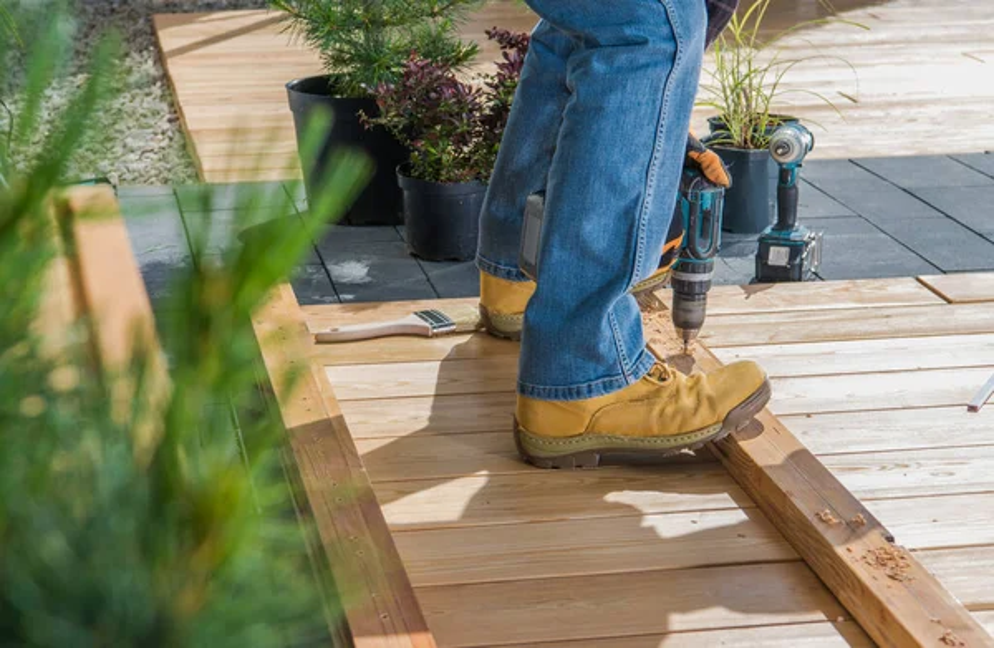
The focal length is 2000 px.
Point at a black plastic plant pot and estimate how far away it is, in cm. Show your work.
Location: (350, 136)
Opposite edges: (303, 78), (398, 224)
Size in pixels = √((398 − 303)² + (224 − 78)²) = 174 px
Real size ≈ 28.6 cm
Depth = focal length × real size / size in pixels = 2000 × 28.6 / 174 = 328.7 cm
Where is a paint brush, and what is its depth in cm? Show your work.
Location: (408, 325)
Opposite edges: (315, 337), (479, 317)
Size in pixels = √((479 − 315)² + (337 − 317)²) = 165 px
Real size ≈ 22.7 cm
Depth = focal length × real size / size in pixels = 2000 × 22.7 / 165 = 275.2 cm
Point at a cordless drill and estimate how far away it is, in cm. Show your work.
Location: (690, 257)
Opposite edges: (522, 232), (716, 252)
Size in pixels = √((716 − 522)² + (252 − 232)²) = 195 px
Real size ≈ 24.8 cm
Depth = focal length × real size / size in pixels = 2000 × 24.8 / 195 = 254.4 cm
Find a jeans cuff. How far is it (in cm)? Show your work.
Location: (592, 386)
Opposite edges: (519, 393), (656, 362)
Size in pixels = √((656 − 519)² + (393 − 362)²) = 140 px
Real size ≈ 16.5 cm
Depth = focal length × real size / size in pixels = 2000 × 16.5 / 140 = 235.7 cm
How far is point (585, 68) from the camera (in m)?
2.253
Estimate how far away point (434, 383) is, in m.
2.595
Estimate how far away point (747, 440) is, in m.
2.358
